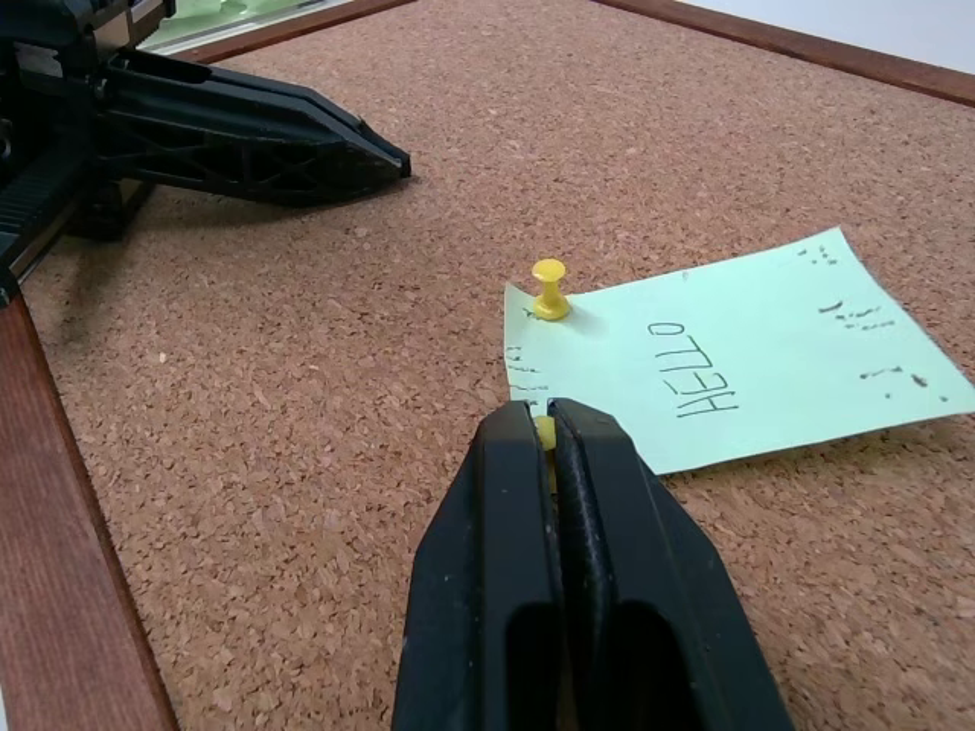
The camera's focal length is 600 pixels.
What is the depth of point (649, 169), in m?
0.174
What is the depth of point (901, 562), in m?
0.091
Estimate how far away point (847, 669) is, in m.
0.082
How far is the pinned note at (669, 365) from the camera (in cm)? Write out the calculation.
Actual size: about 7.5 cm
Opposite edges: (510, 393), (914, 322)
Size in pixels = sqrt((914 - 510)^2 + (393 - 322)^2) = 410 px
Distance = focal length * actual size / size in pixels = 600 * 7.5 / 410 = 11.0 cm
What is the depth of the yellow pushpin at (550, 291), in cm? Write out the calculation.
Actual size: about 1.4 cm
Opposite edges: (549, 259), (552, 320)
Size in pixels = sqrt((552 - 549)^2 + (320 - 259)^2) = 61 px
Distance = focal length * actual size / size in pixels = 600 * 1.4 / 61 = 13.8 cm
